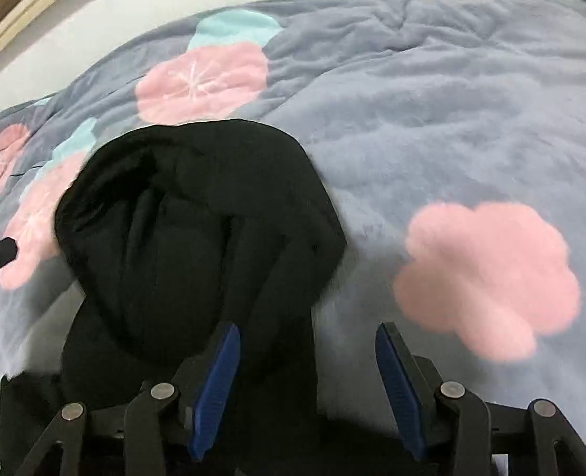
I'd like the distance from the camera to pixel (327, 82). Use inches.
13.7 in
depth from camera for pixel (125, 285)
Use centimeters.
24.2 cm
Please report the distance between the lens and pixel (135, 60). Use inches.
18.3 in
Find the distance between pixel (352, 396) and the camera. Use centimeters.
19.3 cm
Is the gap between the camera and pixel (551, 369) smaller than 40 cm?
yes
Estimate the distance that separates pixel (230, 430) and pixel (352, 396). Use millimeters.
85 mm
